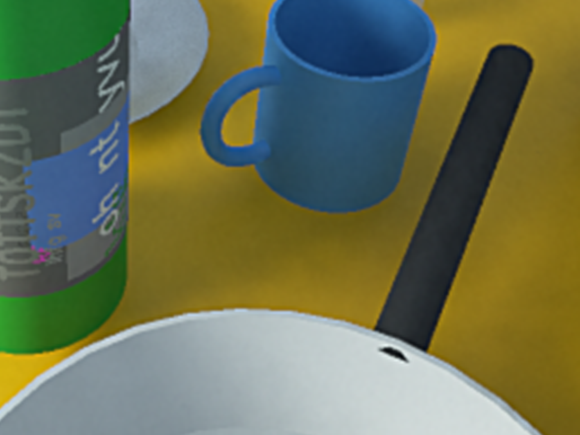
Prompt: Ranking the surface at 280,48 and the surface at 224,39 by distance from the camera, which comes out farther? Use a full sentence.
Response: Of the surface at 280,48 and the surface at 224,39, the more distant from the viewpoint is the surface at 224,39.

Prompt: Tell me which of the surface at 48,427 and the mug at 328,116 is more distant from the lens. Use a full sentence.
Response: Between the surface at 48,427 and the mug at 328,116, the object deeper in the scene is the mug at 328,116.

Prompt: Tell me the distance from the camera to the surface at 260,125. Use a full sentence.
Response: The distance between the camera and the surface at 260,125 comes out to 50.2 cm.

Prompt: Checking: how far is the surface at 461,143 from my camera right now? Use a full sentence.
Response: The distance between the lens and the surface at 461,143 is 46.2 cm.

